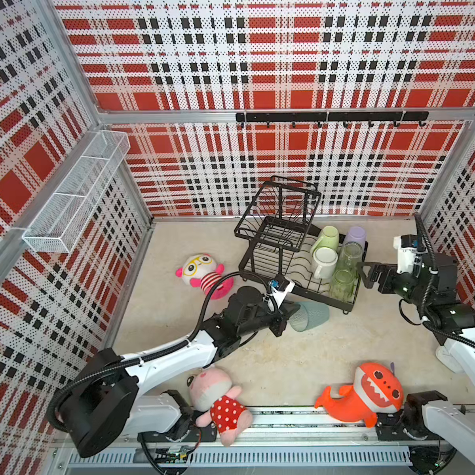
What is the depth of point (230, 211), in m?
1.278
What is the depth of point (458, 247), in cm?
105.0
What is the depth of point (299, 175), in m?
1.137
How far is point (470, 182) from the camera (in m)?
0.981
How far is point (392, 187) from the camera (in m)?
1.177
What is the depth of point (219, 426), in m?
0.707
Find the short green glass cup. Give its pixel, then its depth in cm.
(344, 292), 93.5 cm
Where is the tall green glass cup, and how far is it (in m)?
(347, 269), 0.926 m
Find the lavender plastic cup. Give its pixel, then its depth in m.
(356, 233), 0.979 m
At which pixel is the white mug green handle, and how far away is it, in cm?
(329, 237), 101.1 cm
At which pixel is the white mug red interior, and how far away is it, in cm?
(325, 259), 96.6 cm
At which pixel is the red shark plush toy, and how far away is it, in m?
(376, 388), 0.729 m
